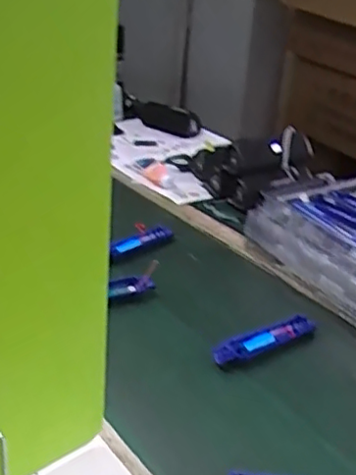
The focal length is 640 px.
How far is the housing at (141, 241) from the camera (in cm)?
107.7
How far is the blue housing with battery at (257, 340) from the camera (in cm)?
83.6
